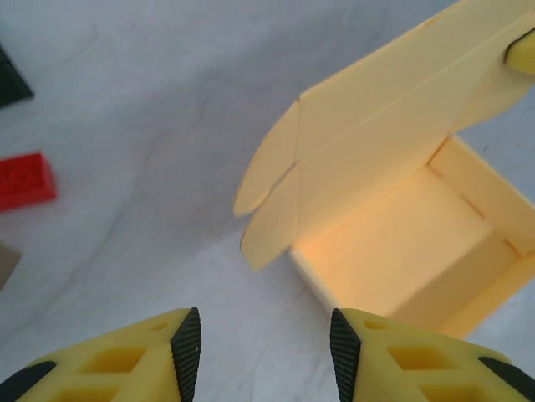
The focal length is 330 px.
Q1. What's the approach-axis offset to the red block at [27, 180] from the fingertips? A rough figure will do.
A1. That'd be 148 mm.

Q2. The red block at [27, 180] sideways from the fingers: how far? A rough figure will do.
A2. Maybe 169 mm left.

